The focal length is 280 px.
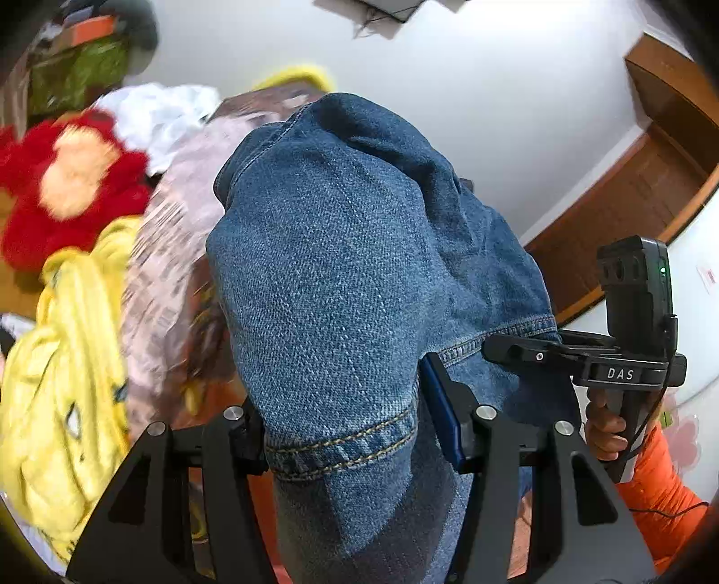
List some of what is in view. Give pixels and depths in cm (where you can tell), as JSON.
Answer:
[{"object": "yellow cloth", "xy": [67, 382]}, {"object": "wooden door", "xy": [638, 202]}, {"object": "white cloth", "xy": [157, 117], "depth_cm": 36.8}, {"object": "red plush toy", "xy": [67, 179]}]

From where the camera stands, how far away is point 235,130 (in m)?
0.394

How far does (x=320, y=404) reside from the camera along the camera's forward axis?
0.070m

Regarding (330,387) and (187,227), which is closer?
(330,387)

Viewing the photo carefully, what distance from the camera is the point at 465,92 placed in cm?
113.3

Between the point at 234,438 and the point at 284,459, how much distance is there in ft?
0.052

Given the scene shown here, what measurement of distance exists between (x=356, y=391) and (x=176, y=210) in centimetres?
33.8

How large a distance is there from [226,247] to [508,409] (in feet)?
0.594

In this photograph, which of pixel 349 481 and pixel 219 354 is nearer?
pixel 349 481

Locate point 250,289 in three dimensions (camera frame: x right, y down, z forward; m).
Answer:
(-0.035, 0.000, 0.084)

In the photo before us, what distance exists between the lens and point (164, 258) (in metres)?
0.249

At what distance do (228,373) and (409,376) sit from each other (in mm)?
222

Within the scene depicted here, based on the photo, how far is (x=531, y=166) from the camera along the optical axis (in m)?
1.544

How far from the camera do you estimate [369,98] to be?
1167mm

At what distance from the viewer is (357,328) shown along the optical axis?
7.9 cm

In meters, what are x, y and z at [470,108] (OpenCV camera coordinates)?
(0.619, -1.012, 1.215)

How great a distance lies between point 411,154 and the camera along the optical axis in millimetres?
120
